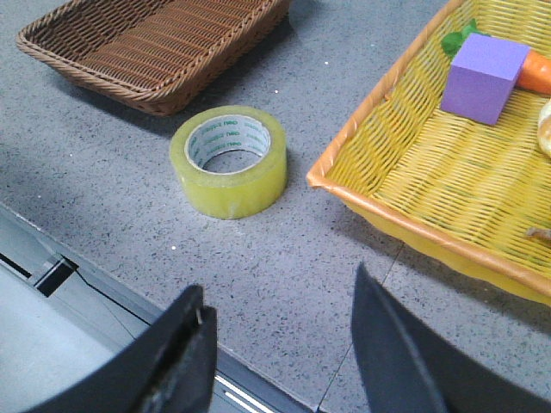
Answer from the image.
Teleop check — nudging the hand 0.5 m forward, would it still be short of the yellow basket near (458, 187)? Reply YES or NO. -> NO
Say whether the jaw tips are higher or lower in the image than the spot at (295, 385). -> The jaw tips are higher in the image.
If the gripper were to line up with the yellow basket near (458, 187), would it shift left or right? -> Confirmed: right.
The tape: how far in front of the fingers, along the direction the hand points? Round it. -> About 0.26 m along the axis.
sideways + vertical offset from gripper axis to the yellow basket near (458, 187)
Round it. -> It's 0.17 m to the right and 0.06 m down.
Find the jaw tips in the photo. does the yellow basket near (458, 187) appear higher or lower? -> The yellow basket near (458, 187) is higher in the photo.
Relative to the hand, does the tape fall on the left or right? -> From what I can see, left.
